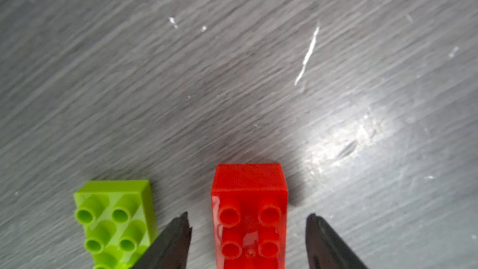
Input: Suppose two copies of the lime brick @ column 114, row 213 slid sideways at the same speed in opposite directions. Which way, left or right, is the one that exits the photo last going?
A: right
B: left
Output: A
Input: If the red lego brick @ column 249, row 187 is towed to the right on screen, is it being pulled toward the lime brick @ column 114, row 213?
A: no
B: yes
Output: A
